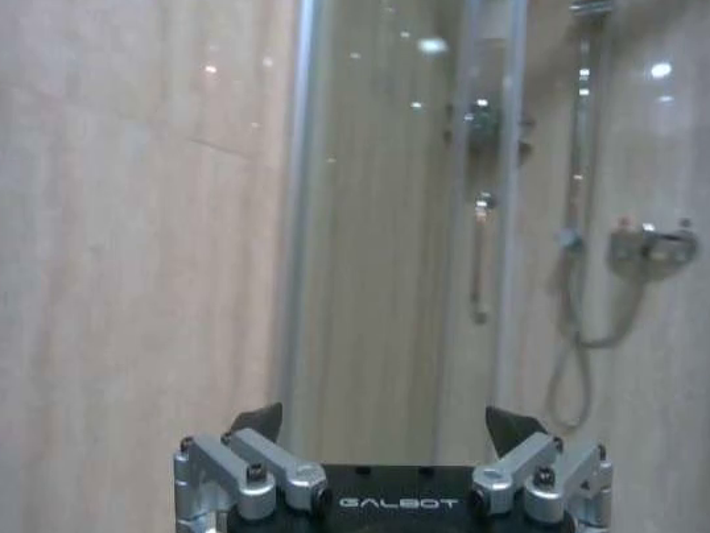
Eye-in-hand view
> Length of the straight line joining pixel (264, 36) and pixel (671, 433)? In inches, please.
approximately 47.8 inches
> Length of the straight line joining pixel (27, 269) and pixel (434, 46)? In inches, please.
approximately 26.8 inches
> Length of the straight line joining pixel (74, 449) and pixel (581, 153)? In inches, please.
approximately 52.5 inches
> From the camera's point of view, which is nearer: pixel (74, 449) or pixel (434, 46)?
pixel (74, 449)
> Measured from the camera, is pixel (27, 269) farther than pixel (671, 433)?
nope
